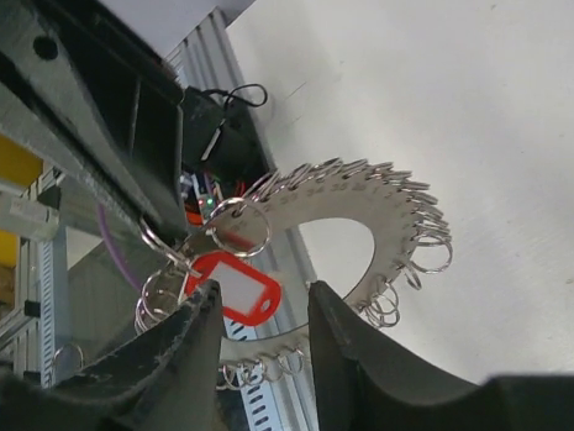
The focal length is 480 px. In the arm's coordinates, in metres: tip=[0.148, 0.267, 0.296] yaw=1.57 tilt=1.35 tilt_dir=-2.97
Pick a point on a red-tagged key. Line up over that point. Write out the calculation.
Red-tagged key: pixel (249, 292)
Going straight down, the gripper lands at: (498, 374)
Offset right in the image: about -0.021 m
Offset up in the image: about 0.006 m
Image right, in the arm's axes = (cos(yaw), sin(yaw)) = (cos(1.57), sin(1.57)) = (0.001, 1.000)
Image up, in the arm's axes = (-sin(yaw), cos(yaw)) = (-1.000, 0.001)
Move = offset right * image right + offset up * image up = -0.021 * (0.001, 1.000) + 0.006 * (-1.000, 0.001) = (-0.006, -0.021) m
Target = tip + move = (0.148, 0.267) + (-0.006, -0.021) = (0.142, 0.246) m
Length of the move = sqrt((-0.006)^2 + (-0.021)^2) = 0.022 m
Lined up before moving (within 0.02 m)? 0.022 >= 0.02, so no
